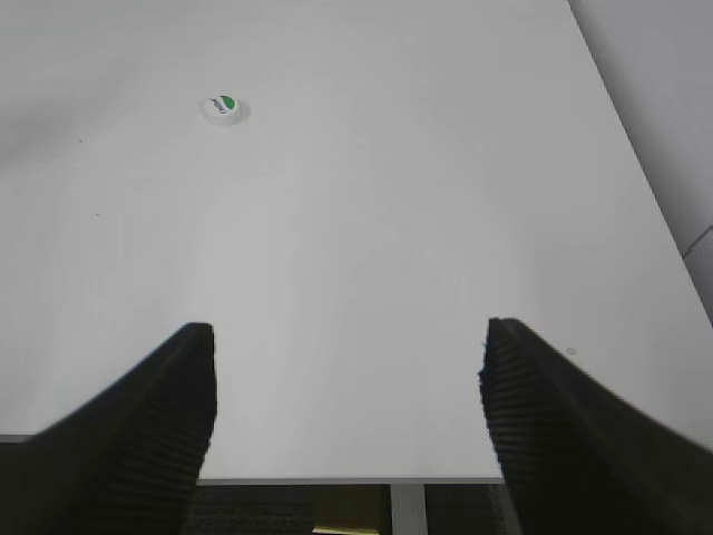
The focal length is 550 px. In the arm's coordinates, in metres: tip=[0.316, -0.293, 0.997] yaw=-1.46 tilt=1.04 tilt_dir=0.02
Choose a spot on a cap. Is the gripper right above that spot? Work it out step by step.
Cap: pixel (224, 108)
Where the gripper would land: (286, 527)
Error right in the image ≈ -0.073 m
Error up in the image ≈ 0.331 m
Image right, in the arm's axes = (cos(yaw), sin(yaw)) = (cos(-1.46), sin(-1.46)) = (0.111, -0.994)
Image up, in the arm's axes = (-sin(yaw), cos(yaw)) = (0.994, 0.111)
Move = error right × image right + error up × image up = -0.073 × (0.111, -0.994) + 0.331 × (0.994, 0.111) = (0.321, 0.109) m
Goal = tip + move = (0.316, -0.293) + (0.321, 0.109) = (0.637, -0.184) m
Distance to move = √(0.321² + 0.109²) = 0.339 m
Lined up (within 0.02 m)? 0.339 ≥ 0.02, so no
